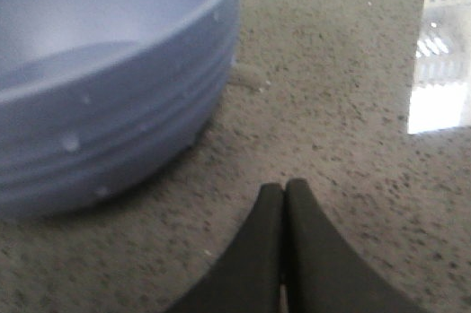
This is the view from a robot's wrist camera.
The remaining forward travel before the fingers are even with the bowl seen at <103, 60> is 10 millimetres.
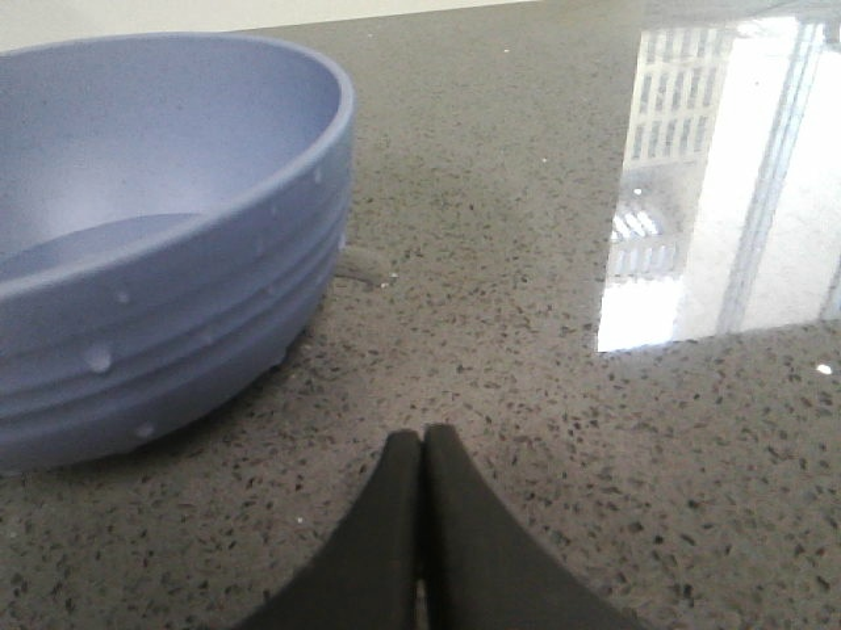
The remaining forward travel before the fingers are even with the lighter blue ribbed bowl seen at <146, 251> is 6 millimetres.
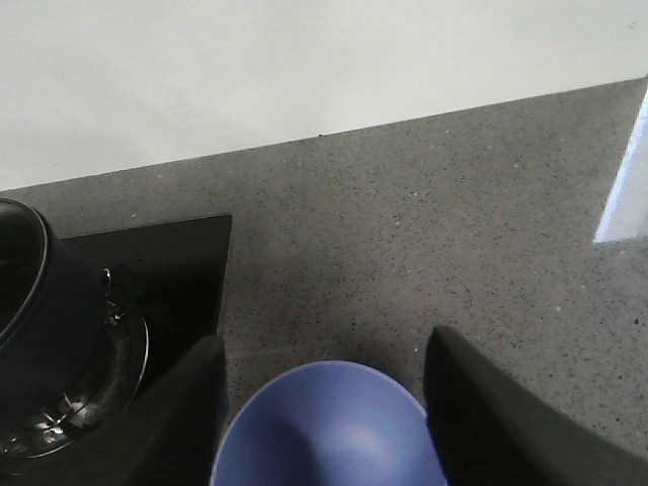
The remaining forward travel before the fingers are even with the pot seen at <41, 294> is 212 millimetres.
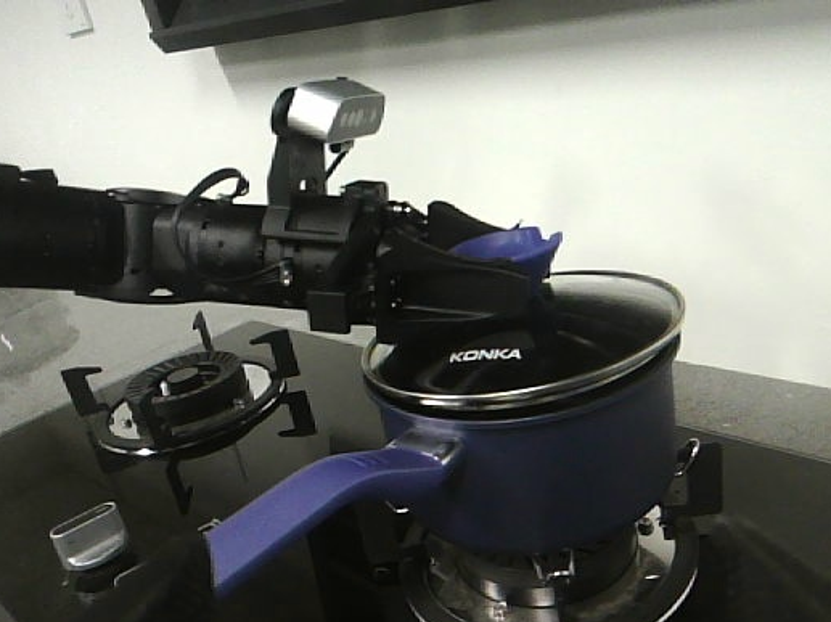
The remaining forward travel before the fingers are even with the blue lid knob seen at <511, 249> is 298 millimetres.
